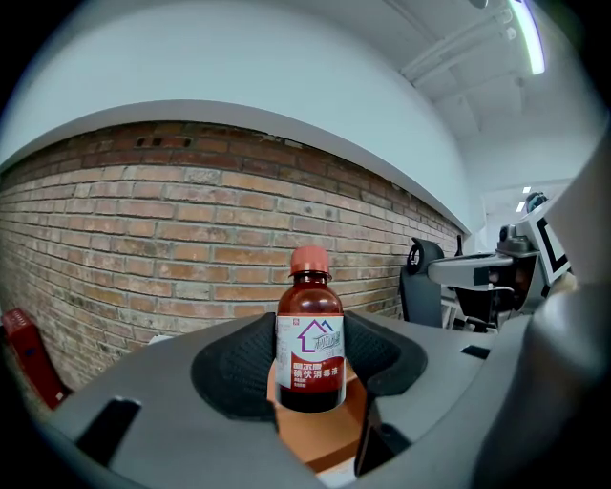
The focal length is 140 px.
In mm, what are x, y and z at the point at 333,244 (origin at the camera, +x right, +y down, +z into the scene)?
(103, 3, 531)

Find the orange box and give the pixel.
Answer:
[336, 430]

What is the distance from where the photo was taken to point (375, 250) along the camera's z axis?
0.63 m

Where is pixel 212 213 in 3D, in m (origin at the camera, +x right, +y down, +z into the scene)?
(-0.268, -0.088, 0.365)

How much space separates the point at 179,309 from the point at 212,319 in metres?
0.10

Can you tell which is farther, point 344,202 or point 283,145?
point 344,202

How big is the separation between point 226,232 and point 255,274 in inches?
5.94

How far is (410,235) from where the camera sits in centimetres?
76.3

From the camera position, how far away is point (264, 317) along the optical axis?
0.09 meters

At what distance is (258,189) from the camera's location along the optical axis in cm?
41.6

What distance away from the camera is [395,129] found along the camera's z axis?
0.47 meters

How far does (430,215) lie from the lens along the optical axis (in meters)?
0.89

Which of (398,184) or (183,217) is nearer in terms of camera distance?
(183,217)

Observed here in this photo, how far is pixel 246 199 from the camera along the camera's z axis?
0.40 metres

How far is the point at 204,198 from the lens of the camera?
354 mm

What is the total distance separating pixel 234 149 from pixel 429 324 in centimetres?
107.5

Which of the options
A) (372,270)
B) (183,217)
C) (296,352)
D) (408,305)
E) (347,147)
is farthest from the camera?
(372,270)

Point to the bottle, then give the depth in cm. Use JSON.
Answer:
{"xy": [311, 344], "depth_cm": 7.7}

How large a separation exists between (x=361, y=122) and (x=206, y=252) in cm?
65.1
